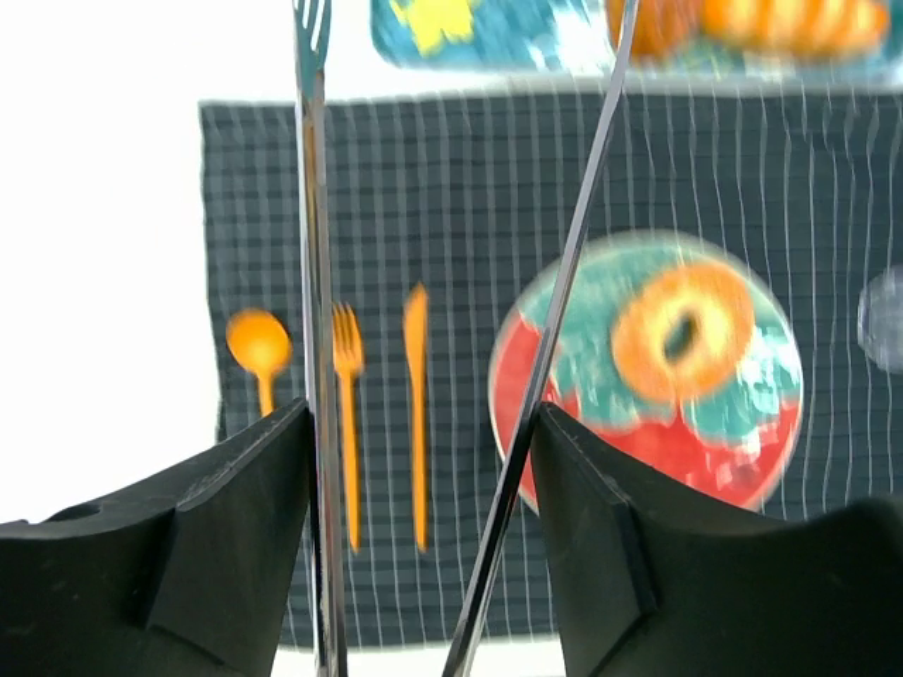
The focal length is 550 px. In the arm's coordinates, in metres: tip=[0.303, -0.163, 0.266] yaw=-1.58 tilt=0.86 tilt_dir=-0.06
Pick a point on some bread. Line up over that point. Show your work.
Bread: pixel (687, 329)
Where the gripper would land: (420, 360)
Error right in the picture ≈ 0.175 m
Error up in the picture ≈ 0.024 m
Picture right, in the arm's axes = (cos(yaw), sin(yaw)) = (cos(-1.58), sin(-1.58)) = (-0.009, -1.000)
Picture up, in the arm's axes = (-sin(yaw), cos(yaw)) = (1.000, -0.009)
Move = error right · picture right + error up · picture up = 0.175 · (-0.009, -1.000) + 0.024 · (1.000, -0.009) = (0.022, -0.175) m
Goal = tip + move = (0.303, -0.163) + (0.022, -0.175) = (0.325, -0.338) m
Distance to move = √(0.022² + (-0.175)²) = 0.176 m
Lined up before the move (within 0.02 m)? 0.176 ≥ 0.02, so no
